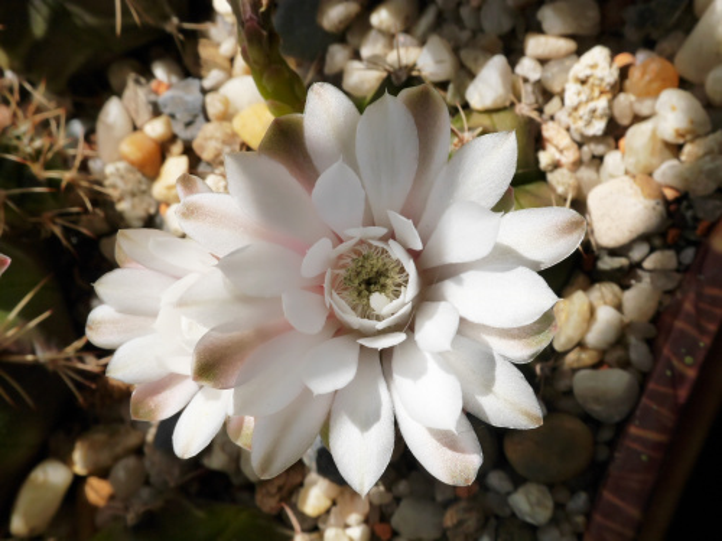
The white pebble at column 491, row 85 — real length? 0.4 in.
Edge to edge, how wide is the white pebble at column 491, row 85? 0.3 in.
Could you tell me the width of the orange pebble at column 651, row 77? 0.3 in.
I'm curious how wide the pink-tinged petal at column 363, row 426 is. 0.3 in.
